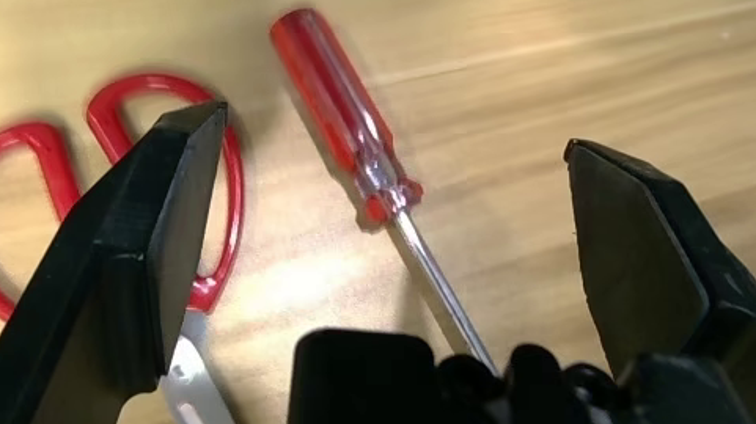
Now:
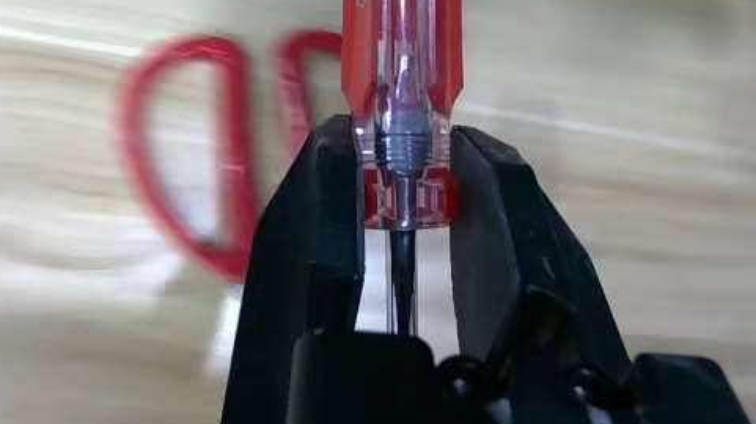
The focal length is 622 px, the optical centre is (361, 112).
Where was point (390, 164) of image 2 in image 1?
moved
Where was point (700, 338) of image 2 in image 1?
hidden
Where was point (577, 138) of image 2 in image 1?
[434, 82]
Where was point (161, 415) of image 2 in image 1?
out of view
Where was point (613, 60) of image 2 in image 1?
out of view
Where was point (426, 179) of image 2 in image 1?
moved
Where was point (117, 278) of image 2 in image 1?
out of view
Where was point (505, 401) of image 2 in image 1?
on the gripper
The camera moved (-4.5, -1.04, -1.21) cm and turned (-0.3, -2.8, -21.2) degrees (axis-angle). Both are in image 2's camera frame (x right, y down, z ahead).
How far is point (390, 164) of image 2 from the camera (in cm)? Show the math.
In image 1: it moved, so can't triangulate
Depth ≈ 11.6 cm
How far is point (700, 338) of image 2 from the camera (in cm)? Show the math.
In image 1: hidden, so can't triangulate
Depth ≈ 22.9 cm
